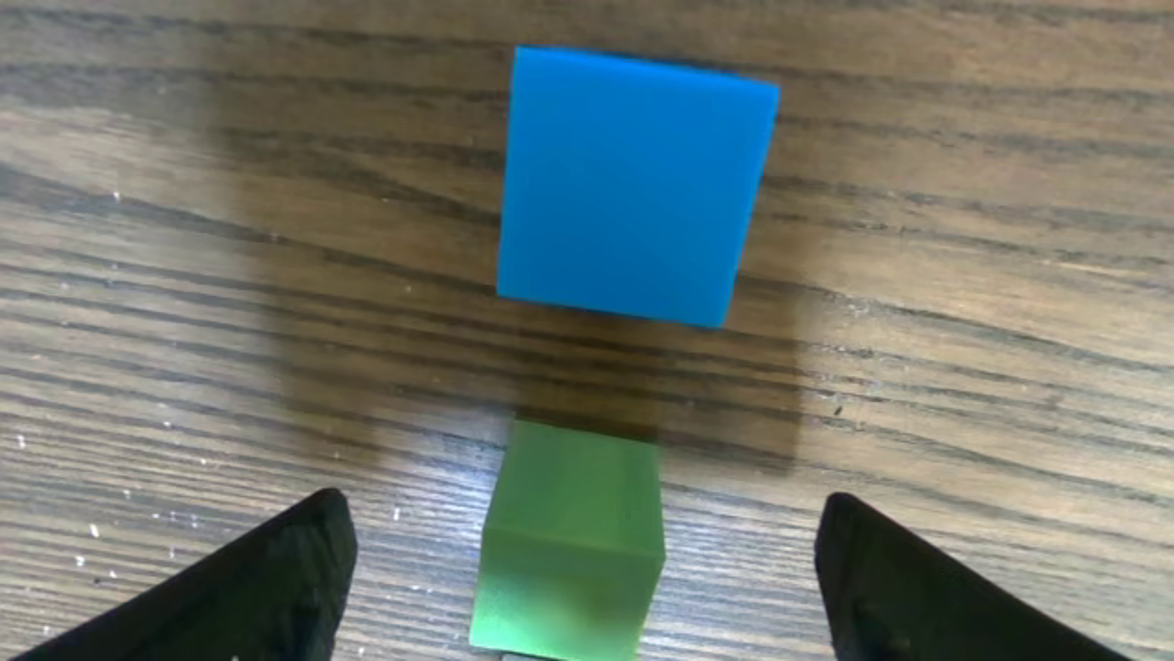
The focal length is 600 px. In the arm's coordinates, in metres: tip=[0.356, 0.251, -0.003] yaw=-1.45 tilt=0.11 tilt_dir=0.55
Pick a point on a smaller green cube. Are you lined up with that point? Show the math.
Smaller green cube: pixel (571, 562)
Going straight down, the gripper lands at: (586, 521)
Offset right in the picture ≈ 0.000 m
Offset up in the picture ≈ 0.005 m (as if seen from straight overhead; perspective puts the point's pixel below the landing spot)
Picture right, in the arm's axes = (cos(yaw), sin(yaw)) = (cos(-1.45), sin(-1.45)) = (0.121, -0.993)
Picture up, in the arm's axes = (-sin(yaw), cos(yaw)) = (0.993, 0.121)
Move = offset right · picture right + offset up · picture up = 0.000 · (0.121, -0.993) + 0.005 · (0.993, 0.121) = (0.005, 0.001) m
Goal = tip + move = (0.356, 0.251) + (0.005, 0.001) = (0.361, 0.252) m
Distance to move = √(0.005² + 0.001²) = 0.005 m
Lined up (within 0.02 m)? 0.005 < 0.02, so yes
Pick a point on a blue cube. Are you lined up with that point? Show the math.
Blue cube: pixel (639, 184)
Going straight down, the gripper lands at: (586, 521)
Offset right in the picture ≈ 0.006 m
Offset up in the picture ≈ 0.057 m
Picture right, in the arm's axes = (cos(yaw), sin(yaw)) = (cos(-1.45), sin(-1.45)) = (0.121, -0.993)
Picture up, in the arm's axes = (-sin(yaw), cos(yaw)) = (0.993, 0.121)
Move = offset right · picture right + offset up · picture up = 0.006 · (0.121, -0.993) + 0.057 · (0.993, 0.121) = (0.057, 0.001) m
Goal = tip + move = (0.356, 0.251) + (0.057, 0.001) = (0.413, 0.252) m
Distance to move = √(0.057² + 0.001²) = 0.057 m
Lined up (within 0.02 m)? 0.057 ≥ 0.02, so no
